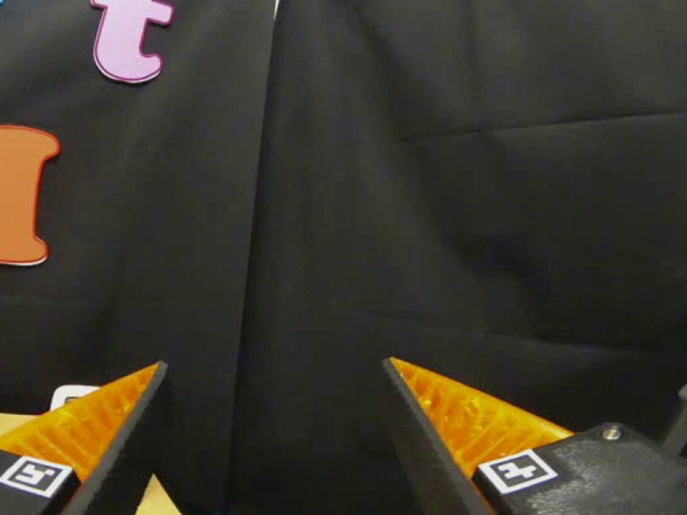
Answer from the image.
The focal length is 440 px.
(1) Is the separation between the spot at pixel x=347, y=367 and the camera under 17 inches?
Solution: No.
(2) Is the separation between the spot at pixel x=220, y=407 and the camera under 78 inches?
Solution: Yes.
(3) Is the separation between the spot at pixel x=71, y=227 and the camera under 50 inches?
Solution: Yes.
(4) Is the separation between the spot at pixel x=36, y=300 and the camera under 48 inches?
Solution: Yes.
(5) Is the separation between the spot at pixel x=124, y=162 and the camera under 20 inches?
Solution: No.
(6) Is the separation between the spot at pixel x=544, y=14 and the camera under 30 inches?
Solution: Yes.
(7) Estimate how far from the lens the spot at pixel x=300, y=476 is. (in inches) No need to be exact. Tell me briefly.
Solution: The estimated depth of the spot at pixel x=300, y=476 from the camera is 32 inches.
